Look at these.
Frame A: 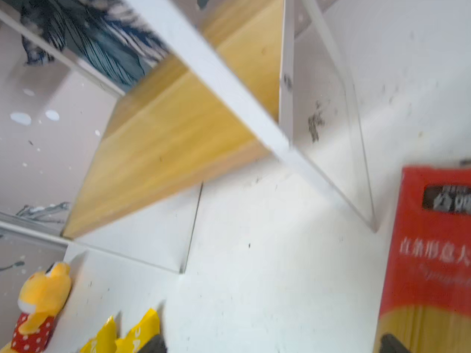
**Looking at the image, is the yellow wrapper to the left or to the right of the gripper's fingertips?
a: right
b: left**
b: left

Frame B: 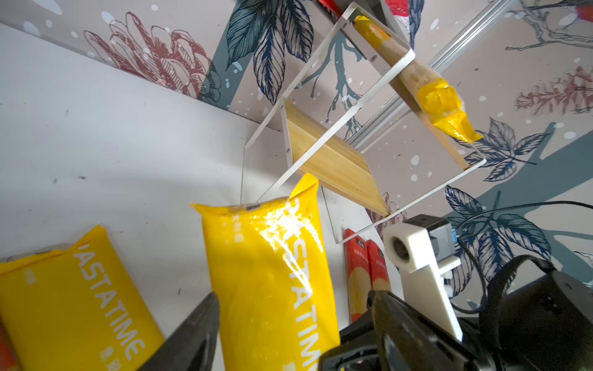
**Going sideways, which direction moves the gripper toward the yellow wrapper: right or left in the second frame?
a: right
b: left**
b: left

